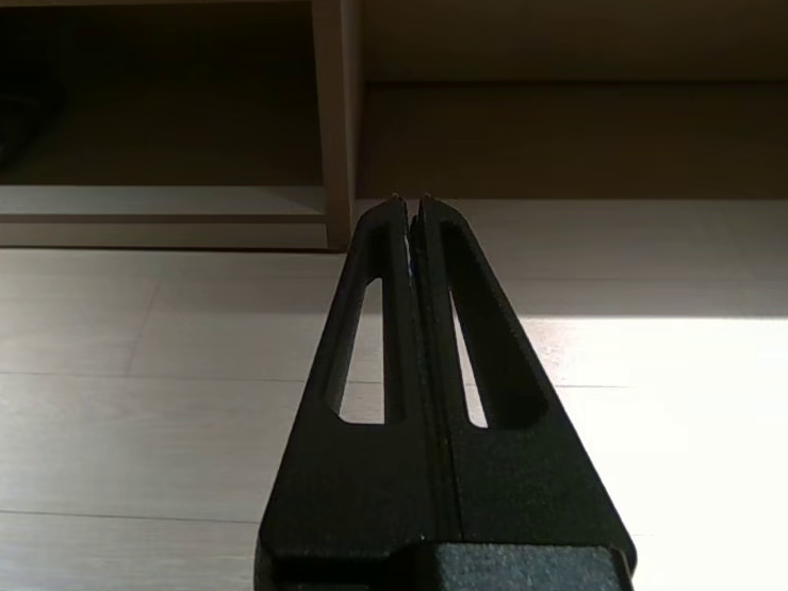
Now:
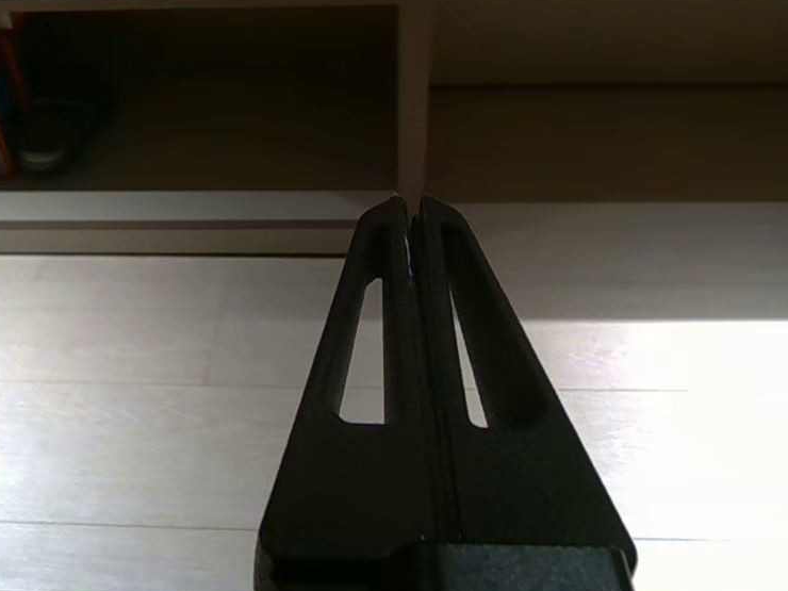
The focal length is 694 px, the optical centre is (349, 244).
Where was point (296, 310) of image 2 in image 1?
[222, 303]
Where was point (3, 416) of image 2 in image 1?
out of view
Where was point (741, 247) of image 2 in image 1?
[673, 246]
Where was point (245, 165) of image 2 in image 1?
[185, 161]
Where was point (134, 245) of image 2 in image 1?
[71, 239]
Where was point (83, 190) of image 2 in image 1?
[23, 184]
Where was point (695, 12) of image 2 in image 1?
[644, 10]
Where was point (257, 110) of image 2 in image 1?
[203, 106]
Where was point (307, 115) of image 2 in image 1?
[252, 112]
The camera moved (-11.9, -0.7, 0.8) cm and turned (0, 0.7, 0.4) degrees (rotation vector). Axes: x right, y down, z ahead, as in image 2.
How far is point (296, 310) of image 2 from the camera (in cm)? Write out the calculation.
Same point in image 1: (222, 303)
Lens distortion: small
Without the rotation = (222, 303) rotated by (0, -0.7, -0.4) degrees = (214, 304)
Disparity in x = 214 - 296 = -82 px
Pixels from centre = 214 - 349 = -135 px
Depth = (focal length × move right - pixels from centre × move ahead) / disparity = (694 × (-11.9) - (-135) × 0.8) / (-82) = (-8258.6 - (-108)) / (-82) = -8150.6 / (-82) = 99.4 cm
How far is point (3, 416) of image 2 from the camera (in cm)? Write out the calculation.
Same point in image 1: out of view, so can't triangulate
Depth by eye ≈ 88.5 cm
